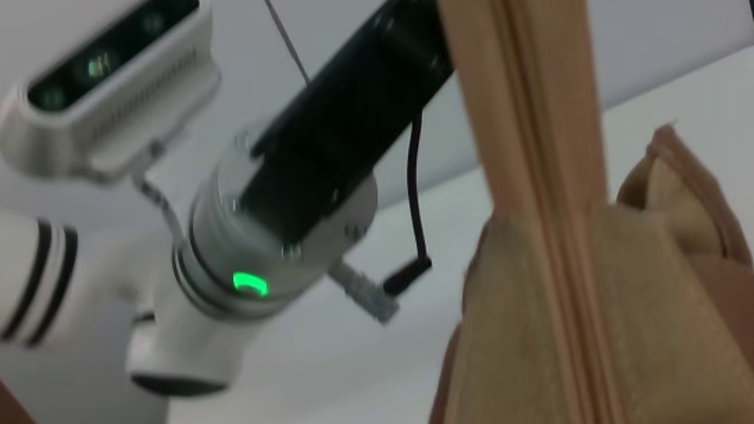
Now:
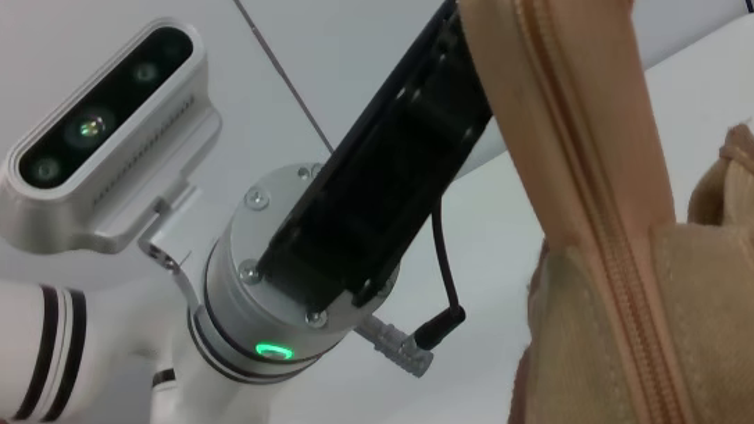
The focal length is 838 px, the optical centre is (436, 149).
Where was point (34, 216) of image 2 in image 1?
[37, 140]
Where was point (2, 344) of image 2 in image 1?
out of view
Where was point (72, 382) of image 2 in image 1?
[56, 310]
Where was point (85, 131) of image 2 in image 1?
[92, 67]
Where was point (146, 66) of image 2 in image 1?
[154, 15]
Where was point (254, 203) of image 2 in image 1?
[243, 143]
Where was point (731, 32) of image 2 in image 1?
[739, 60]
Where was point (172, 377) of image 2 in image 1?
[152, 318]
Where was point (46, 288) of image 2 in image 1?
[42, 222]
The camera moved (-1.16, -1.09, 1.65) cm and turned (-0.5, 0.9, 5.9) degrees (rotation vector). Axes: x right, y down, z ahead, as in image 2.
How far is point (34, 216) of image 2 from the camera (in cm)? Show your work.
Same point in image 1: (37, 140)
Lens distortion: small
Corrected for the turn = (37, 140) rotated by (0.5, -0.9, -5.9) degrees = (22, 175)
Parallax in y = 175 - 216 = -41 px
Pixels from centre = 175 - 149 = 26 px
Depth = (focal length × move down - pixels from centre × move ahead) / parallax = (838 × (-1.09) - 26 × 1.65) / (-41) = (-913.42 - 42.9) / (-41) = -956.32 / (-41) = 23.3 cm
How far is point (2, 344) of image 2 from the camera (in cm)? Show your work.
Same point in image 1: out of view, so can't triangulate
Estimated depth ≈ 30.6 cm
